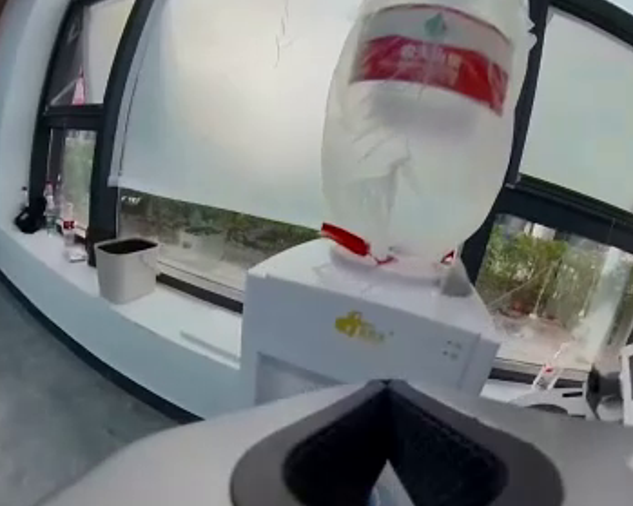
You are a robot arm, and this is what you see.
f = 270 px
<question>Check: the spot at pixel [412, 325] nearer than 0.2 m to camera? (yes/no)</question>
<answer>no</answer>
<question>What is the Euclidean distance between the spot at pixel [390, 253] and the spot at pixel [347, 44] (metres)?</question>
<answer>0.284 m</answer>
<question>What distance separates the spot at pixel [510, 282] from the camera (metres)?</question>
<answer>0.845 m</answer>
